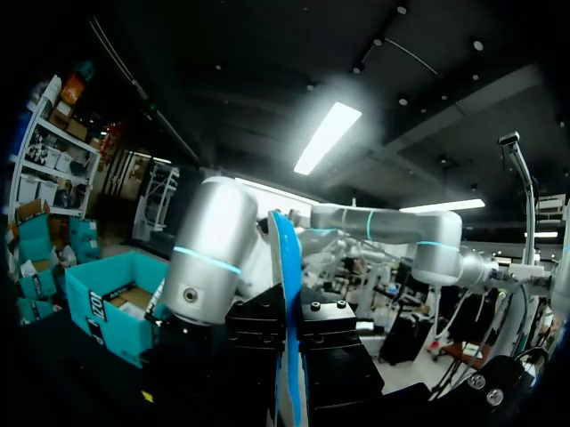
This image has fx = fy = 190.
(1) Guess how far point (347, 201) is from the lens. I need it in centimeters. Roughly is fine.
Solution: The camera is 474 cm from point (347, 201).
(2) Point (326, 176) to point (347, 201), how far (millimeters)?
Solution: approx 1070 mm
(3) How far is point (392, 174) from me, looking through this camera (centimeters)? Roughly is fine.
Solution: About 322 cm.
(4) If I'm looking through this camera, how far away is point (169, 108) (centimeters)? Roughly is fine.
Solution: Point (169, 108) sits about 267 cm away.
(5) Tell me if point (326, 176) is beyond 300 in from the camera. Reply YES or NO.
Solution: NO.
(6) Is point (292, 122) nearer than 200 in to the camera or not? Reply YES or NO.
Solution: YES.
